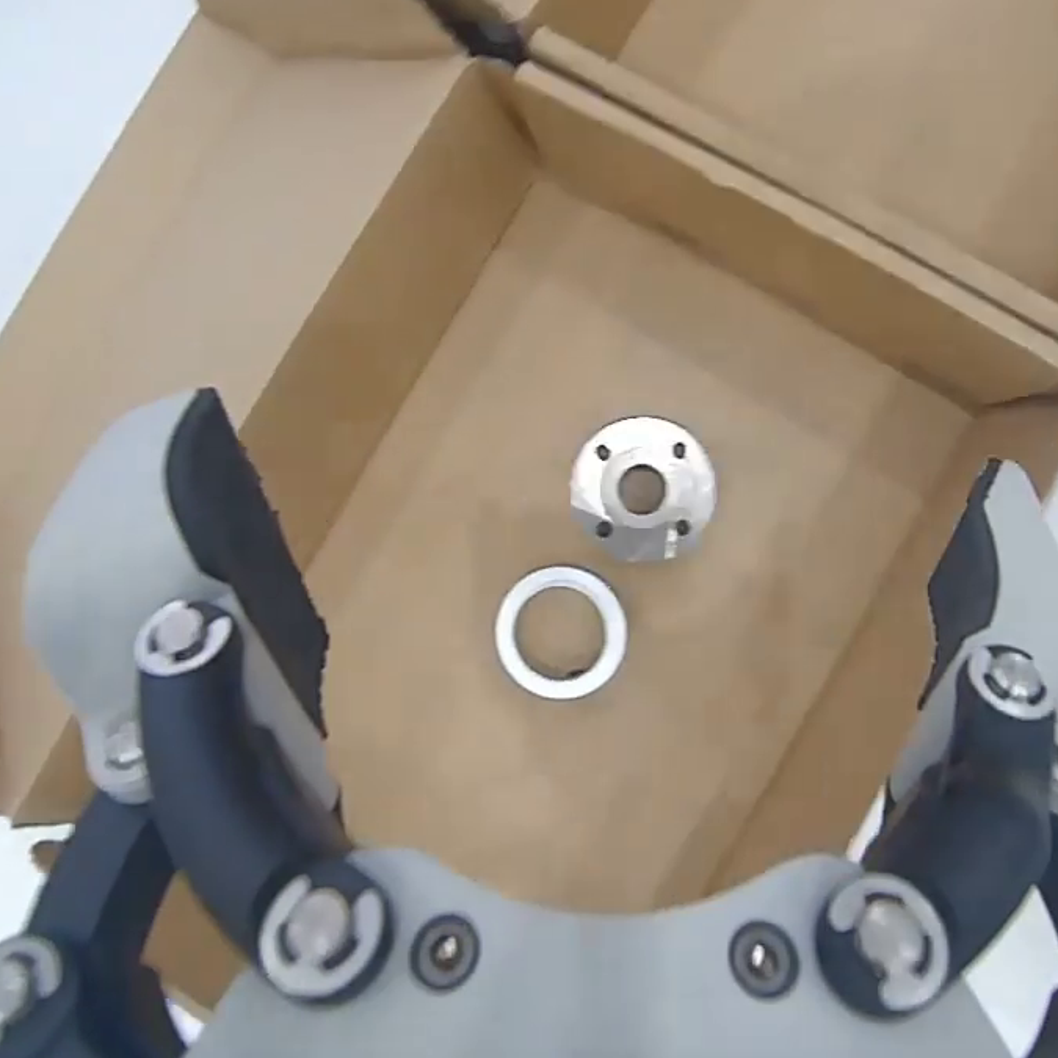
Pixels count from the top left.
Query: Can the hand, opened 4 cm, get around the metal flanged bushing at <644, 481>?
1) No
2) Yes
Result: 1
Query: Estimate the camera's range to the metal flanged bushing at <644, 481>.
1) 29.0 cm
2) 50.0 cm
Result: 1
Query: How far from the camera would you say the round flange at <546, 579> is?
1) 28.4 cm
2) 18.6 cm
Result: 1
